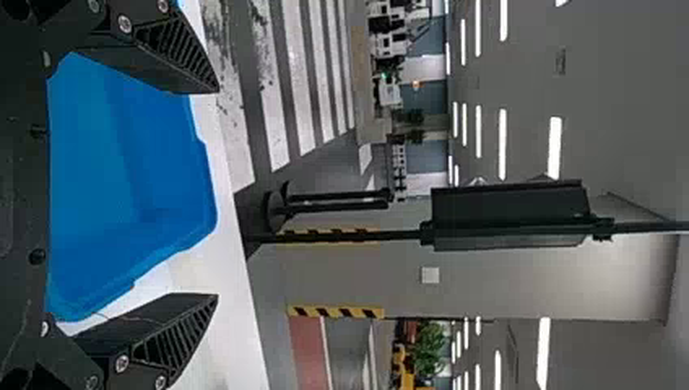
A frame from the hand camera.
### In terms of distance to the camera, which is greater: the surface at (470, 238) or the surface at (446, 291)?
the surface at (446, 291)

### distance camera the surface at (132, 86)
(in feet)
1.4 feet

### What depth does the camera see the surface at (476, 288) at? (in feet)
8.3 feet

